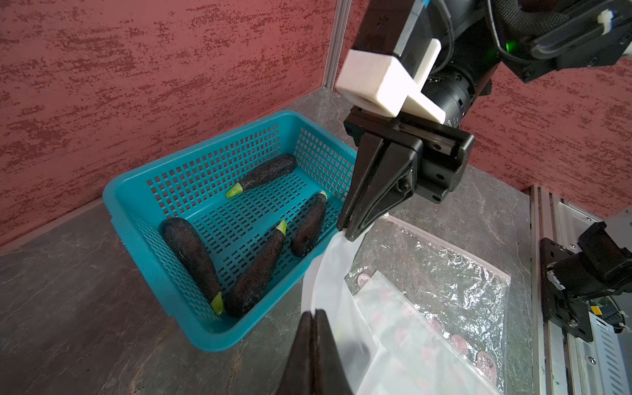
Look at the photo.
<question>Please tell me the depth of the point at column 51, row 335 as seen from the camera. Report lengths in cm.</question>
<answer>Its depth is about 26.8 cm.</answer>
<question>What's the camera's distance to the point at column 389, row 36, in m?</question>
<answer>The depth is 0.105 m.</answer>
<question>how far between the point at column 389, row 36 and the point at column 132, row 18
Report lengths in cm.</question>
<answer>They're about 40.2 cm apart.</answer>
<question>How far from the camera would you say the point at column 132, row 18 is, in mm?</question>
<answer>Looks like 318 mm.</answer>
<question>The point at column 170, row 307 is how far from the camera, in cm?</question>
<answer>Estimated at 21.7 cm.</answer>
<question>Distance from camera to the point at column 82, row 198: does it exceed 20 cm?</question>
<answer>yes</answer>
